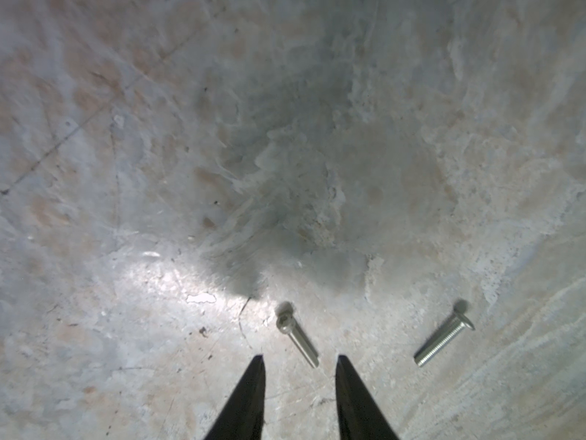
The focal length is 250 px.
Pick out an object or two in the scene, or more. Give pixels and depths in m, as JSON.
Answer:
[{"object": "longer screw", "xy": [444, 343], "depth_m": 0.139}, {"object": "short silver screw", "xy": [297, 341], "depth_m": 0.125}, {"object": "table", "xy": [106, 190], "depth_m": 0.095}]

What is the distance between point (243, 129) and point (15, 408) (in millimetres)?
162

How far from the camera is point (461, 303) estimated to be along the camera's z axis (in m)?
0.135

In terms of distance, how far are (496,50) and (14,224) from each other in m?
0.196

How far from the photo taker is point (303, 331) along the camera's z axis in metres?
0.127

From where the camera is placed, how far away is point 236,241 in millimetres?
107

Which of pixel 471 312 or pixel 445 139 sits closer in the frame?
pixel 445 139

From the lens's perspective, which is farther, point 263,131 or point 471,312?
point 471,312

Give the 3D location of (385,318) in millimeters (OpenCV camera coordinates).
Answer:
(51, 50, 131)

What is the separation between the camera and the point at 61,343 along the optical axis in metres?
0.112

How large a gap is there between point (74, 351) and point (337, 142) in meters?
0.145

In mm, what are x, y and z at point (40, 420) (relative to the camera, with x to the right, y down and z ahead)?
(-122, 91, 123)

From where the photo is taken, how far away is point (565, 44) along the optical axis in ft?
0.326

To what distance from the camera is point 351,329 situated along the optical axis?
0.428 ft

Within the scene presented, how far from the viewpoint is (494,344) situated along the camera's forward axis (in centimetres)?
14.8

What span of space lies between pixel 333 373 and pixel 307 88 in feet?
0.449

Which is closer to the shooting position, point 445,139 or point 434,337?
point 445,139

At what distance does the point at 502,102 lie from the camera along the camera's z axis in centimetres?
10.3
